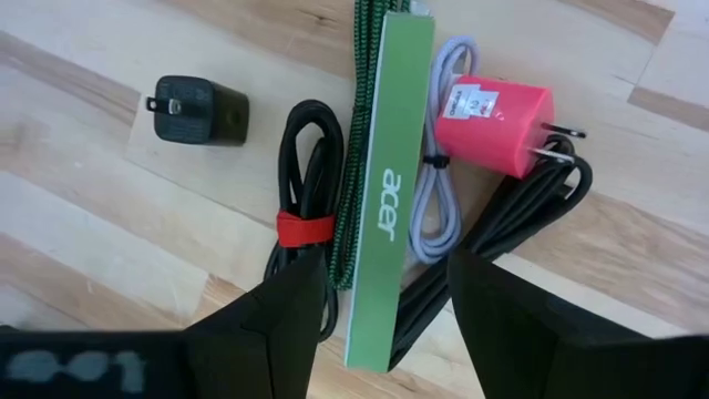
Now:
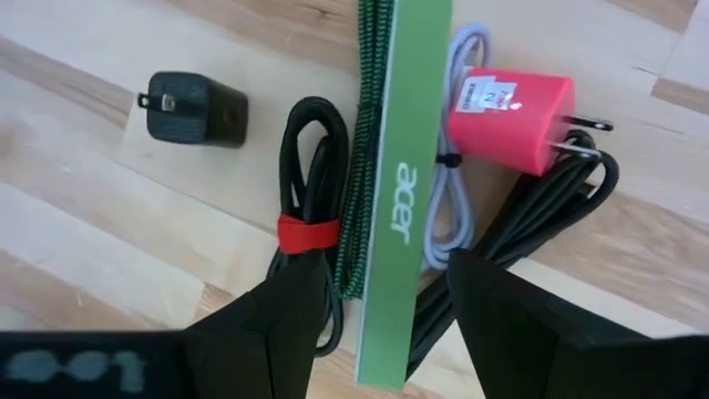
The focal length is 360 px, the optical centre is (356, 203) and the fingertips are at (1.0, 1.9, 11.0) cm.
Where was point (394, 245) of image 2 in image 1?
[380, 242]
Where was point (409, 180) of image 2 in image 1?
[394, 184]
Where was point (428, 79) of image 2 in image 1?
[412, 93]
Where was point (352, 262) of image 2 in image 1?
[346, 255]
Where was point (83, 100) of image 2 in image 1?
[93, 99]
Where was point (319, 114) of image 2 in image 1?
[316, 117]
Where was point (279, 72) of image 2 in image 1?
[280, 75]
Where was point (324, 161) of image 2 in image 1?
[320, 160]
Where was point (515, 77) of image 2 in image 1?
[498, 86]
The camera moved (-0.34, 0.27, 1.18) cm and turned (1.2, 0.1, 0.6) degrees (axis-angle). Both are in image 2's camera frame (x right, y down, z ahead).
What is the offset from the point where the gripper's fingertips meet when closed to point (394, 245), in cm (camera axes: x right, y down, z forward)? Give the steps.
In image 1: (380, 242)
Lens distortion: small
With the camera's turn undone = (380, 242) rotated by (-1.2, -0.1, -0.6) degrees = (380, 249)
Disparity in x = 380 − 394 = -14 px
Pixels from centre = 380 − 356 = 24 px
Depth = (focal length × move right − pixels from centre × move ahead) / disparity = (360 × (-0.34) − 24 × 1.18) / (-14) = (-122.4 − 28.32) / (-14) = -150.72 / (-14) = 10.8 cm
Right of the camera = (x − centre x) × depth / focal length = (394 − 356) × 10.8 / 360 = 1.1 cm
Down from the camera = (y − centre y) × depth / focal length = (245 − 203) × 10.8 / 360 = 1.3 cm
From the fingertips = (right, down, depth) − fingertips = (1.1, 1.3, 10.8) − (1.0, 1.9, 11.0) = (0.1, -0.6, -0.2) cm
Between the fingers? yes
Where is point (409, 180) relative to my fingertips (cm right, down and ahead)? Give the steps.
In image 1: (394, 184)
Lens distortion: small
With the camera's turn undone = (394, 184) rotated by (-1.2, -0.1, -0.6) degrees = (393, 191)
Disparity in x = 393 − 409 = -16 px
Pixels from centre = 393 − 356 = 37 px
Depth = (focal length × move right − pixels from centre × move ahead) / disparity = (360 × (-0.34) − 37 × 1.18) / (-16) = (-122.4 − 43.66) / (-16) = -166.06 / (-16) = 10.4 cm
Right of the camera = (x − centre x) × depth / focal length = (409 − 356) × 10.4 / 360 = 1.5 cm
Down from the camera = (y − centre y) × depth / focal length = (180 − 203) × 10.4 / 360 = -0.7 cm
From the fingertips = (right, down, depth) − fingertips = (1.5, -0.7, 10.4) − (1.0, 1.9, 11.0) = (0.5, -2.6, -0.6) cm
Between the fingers? no
